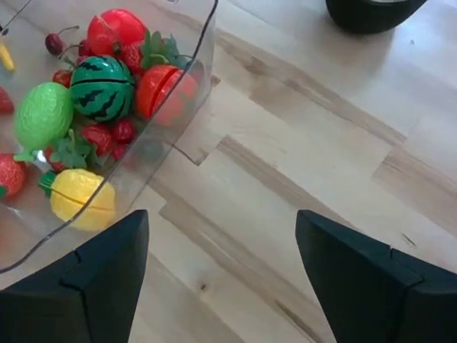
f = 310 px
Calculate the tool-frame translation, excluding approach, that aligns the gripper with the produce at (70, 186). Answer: Left 0.118 meters; down 0.044 meters
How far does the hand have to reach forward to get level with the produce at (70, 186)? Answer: 0.135 meters
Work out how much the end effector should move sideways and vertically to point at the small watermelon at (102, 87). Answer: Left 0.099 meters; up 0.030 meters
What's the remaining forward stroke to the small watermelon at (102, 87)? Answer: 0.185 meters
